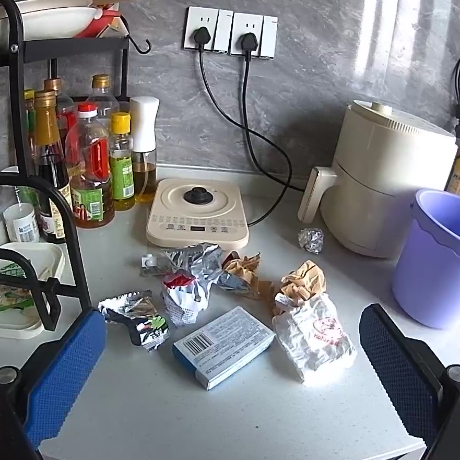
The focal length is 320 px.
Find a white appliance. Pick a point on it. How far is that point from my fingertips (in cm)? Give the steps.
Where the fingertips would meet: pixel (229, 303), depth ≈ 13.1 cm
White appliance: pixel (189, 213), depth ≈ 56.8 cm
Ahead = object depth - fingertip depth = 56.8 - 13.1 = 43.7 cm
Right of the fingertips ≈ -7.3 cm
Down from the fingertips ≈ -4.6 cm
Distance = √(ahead² + right² + down²) = √(43.7² + (-7.3)² + (-4.6)²) = 44.5 cm
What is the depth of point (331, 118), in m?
0.65
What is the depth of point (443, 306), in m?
0.38
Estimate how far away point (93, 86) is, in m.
0.51
